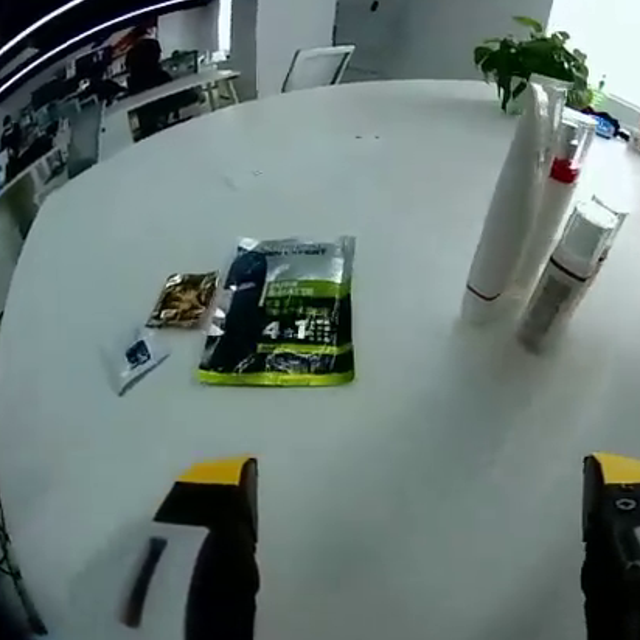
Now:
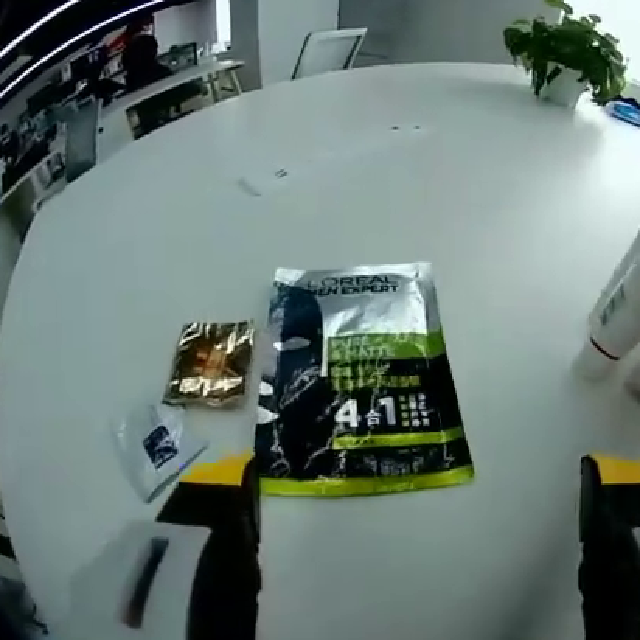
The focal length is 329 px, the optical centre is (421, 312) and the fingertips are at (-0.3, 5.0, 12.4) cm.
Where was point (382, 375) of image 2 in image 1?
[300, 306]
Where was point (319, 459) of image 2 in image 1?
[247, 360]
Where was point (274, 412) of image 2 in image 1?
[222, 329]
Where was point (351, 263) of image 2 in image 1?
[297, 236]
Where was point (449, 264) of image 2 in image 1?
[375, 241]
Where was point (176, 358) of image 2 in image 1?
[161, 296]
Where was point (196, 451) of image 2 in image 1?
[162, 356]
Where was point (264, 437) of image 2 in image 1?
[212, 344]
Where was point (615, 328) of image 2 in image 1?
[481, 270]
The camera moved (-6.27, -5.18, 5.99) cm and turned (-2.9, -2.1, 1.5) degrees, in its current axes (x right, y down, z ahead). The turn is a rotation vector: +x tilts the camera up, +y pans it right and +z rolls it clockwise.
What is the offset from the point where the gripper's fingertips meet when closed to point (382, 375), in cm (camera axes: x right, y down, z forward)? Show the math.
Same point in image 1: (300, 306)
Lens distortion: small
Corrected for the turn = (300, 306) rotated by (2.9, 2.1, -1.5) degrees = (313, 292)
Disparity in y = 292 − 375 = -83 px
Pixels from centre = 292 − 312 = -20 px
Depth = (focal length × move down − pixels from centre × move ahead) / disparity = (329 × (-5.18) − (-20) × 5.99) / (-83) = (-1704.22 − (-119.8)) / (-83) = -1584.42 / (-83) = 19.1 cm
Right of the camera = (x − centre x) × depth / focal length = (382 − 421) × 19.1 / 329 = -2.3 cm
Down from the camera = (y − centre y) × depth / focal length = (375 − 312) × 19.1 / 329 = 3.7 cm
Offset = (right, down, depth) − fingertips = (-2.3, 3.7, 19.1) − (-0.3, 5.0, 12.4) = (-2.0, -1.3, 6.7) cm
Would the fingertips close on that exact spot? no
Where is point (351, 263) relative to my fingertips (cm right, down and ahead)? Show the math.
Same point in image 1: (297, 236)
Lens distortion: too large to triangulate
Depth by eye ≈ 25.1 cm
Right of the camera = (x − centre x) × depth / focal length = (351 − 421) × 25.1 / 329 = -5.3 cm
Down from the camera = (y − centre y) × depth / focal length = (263 − 312) × 25.1 / 329 = -3.7 cm
Offset = (right, down, depth) − fingertips = (-5.3, -3.7, 25.1) − (-0.3, 5.0, 12.4) = (-5.0, -8.7, 12.7) cm
Would the fingertips close on that exact spot? no
